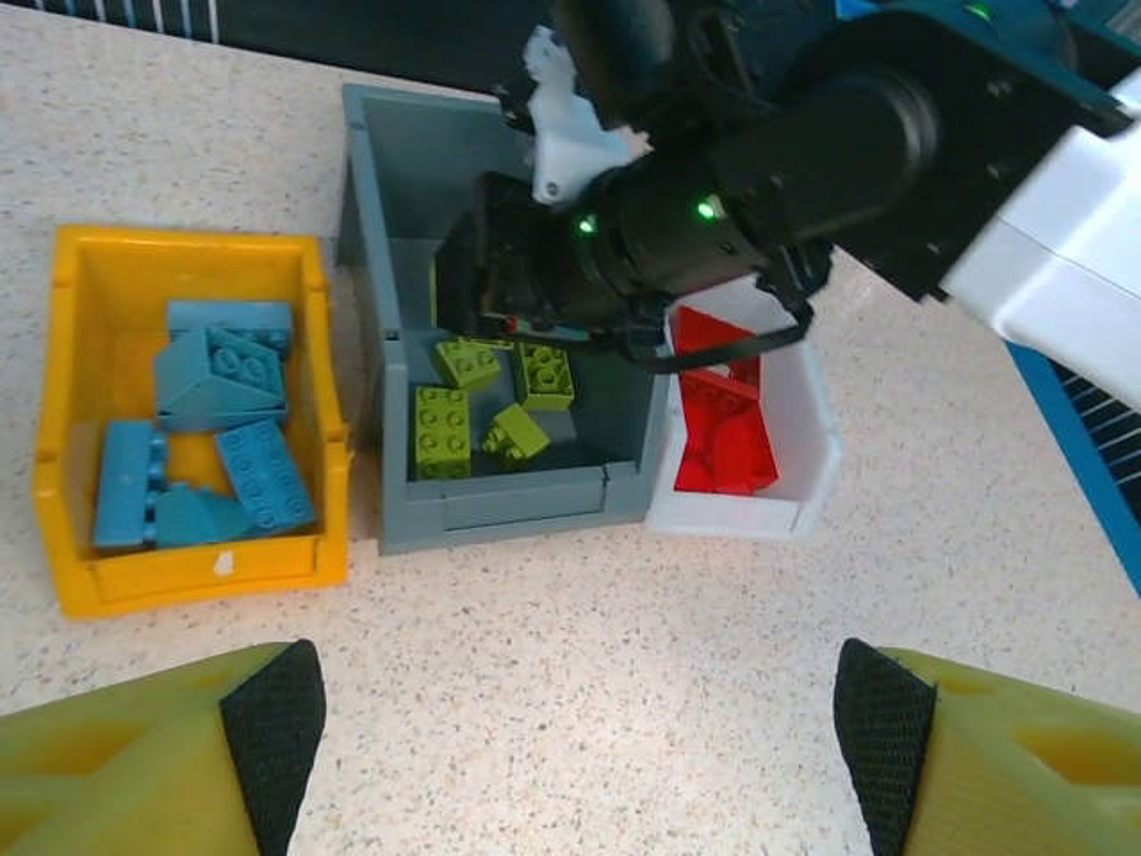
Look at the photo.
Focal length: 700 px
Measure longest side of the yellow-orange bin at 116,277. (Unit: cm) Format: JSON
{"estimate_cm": 18.1}

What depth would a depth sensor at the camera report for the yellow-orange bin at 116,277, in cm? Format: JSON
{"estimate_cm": 35.0}

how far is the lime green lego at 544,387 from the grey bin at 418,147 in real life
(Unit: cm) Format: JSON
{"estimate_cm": 16.7}

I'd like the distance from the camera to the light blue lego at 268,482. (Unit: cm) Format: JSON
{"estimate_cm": 36.0}

